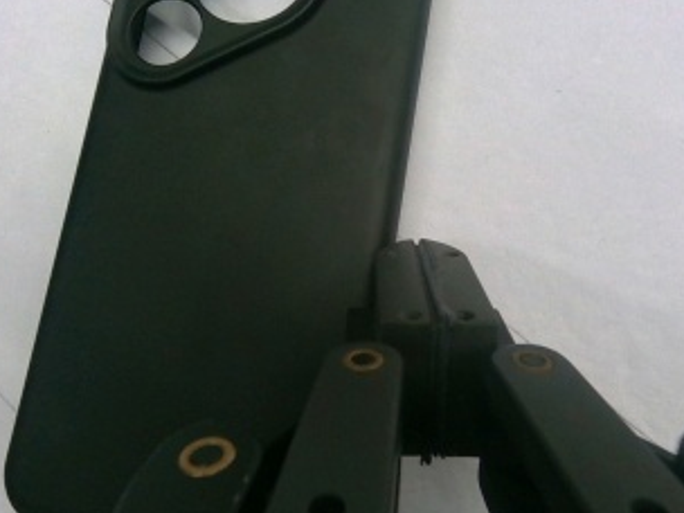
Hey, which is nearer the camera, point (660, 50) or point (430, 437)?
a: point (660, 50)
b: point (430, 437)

b: point (430, 437)

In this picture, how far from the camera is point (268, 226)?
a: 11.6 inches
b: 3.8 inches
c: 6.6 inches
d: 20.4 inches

b: 3.8 inches

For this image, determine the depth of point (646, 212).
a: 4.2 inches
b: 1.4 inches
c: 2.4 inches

a: 4.2 inches

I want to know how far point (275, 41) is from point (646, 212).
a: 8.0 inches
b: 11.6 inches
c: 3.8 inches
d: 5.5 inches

c: 3.8 inches

